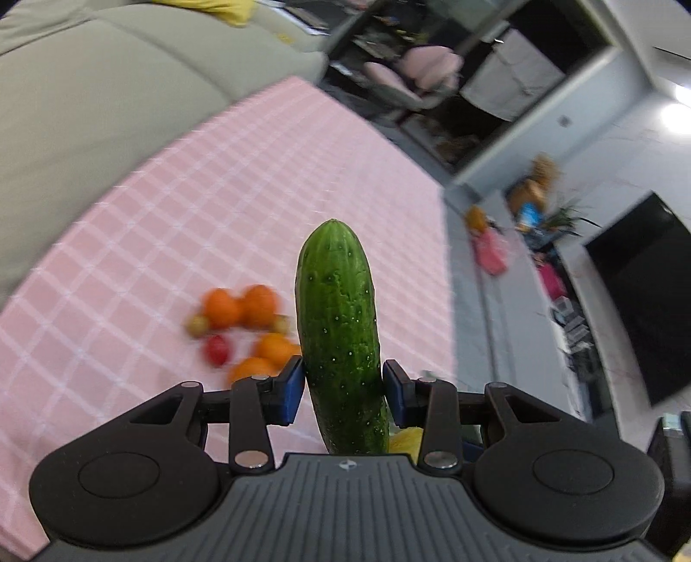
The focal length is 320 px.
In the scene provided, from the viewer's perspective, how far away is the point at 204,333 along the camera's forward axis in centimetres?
28.3

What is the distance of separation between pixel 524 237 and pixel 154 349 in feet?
7.829

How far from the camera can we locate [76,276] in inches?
9.06

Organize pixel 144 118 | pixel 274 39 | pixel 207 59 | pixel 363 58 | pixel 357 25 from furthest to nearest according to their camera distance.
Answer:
pixel 363 58
pixel 357 25
pixel 274 39
pixel 207 59
pixel 144 118

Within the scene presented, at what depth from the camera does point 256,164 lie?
1.597 feet

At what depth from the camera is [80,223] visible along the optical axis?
0.829 feet

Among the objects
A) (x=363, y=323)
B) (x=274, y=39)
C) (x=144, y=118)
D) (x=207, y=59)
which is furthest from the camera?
(x=274, y=39)

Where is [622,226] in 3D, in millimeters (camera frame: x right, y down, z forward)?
(1694, -388, 1425)

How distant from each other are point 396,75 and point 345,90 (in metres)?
0.473

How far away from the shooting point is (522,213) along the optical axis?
2156 mm

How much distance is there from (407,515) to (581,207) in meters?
2.632

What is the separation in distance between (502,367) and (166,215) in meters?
1.659

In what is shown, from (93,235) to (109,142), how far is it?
17.3 cm

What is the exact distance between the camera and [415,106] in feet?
6.171

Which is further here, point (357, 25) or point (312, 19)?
point (357, 25)

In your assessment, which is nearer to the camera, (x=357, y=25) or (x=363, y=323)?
(x=363, y=323)

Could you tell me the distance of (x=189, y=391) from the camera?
0.089 m

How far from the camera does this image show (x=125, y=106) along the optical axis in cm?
36.1

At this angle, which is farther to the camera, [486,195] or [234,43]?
[486,195]

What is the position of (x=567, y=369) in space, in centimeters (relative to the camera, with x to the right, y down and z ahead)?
(112.7, 41.3, 134.2)

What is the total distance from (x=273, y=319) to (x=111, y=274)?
0.179 meters

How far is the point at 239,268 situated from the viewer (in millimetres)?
368

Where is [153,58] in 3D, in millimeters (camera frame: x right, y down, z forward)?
(-416, -494, 457)
